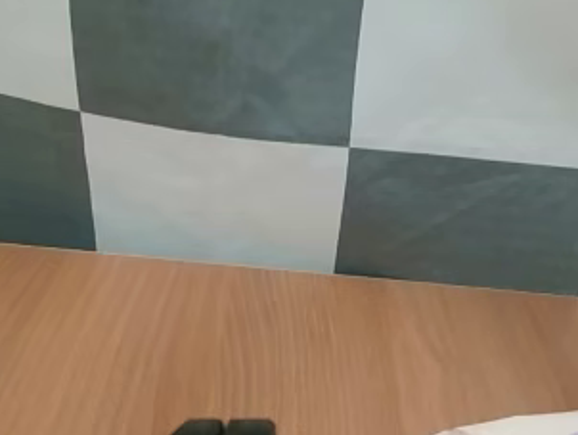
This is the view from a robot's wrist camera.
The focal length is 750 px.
(1) Tell me the distance between the camera and pixel <374, 123>. Tell me briefly.
Solution: About 43.1 cm from the camera.
(2) please estimate depth for pixel <257, 129>
Tell me briefly.
Solution: Estimated at 43.4 cm.
(3) What is the Euclidean distance between pixel <571, 207> and pixel <309, 108>? Tell me briefly.
Solution: Close to 16.9 cm.
(4) Find the distance between pixel <372, 171> and the camera. Answer in a sentence.
Solution: It's 44.0 cm away.
(5) Camera-to-pixel <439, 112> range? Tell me briefly.
Solution: 42.9 cm or so.
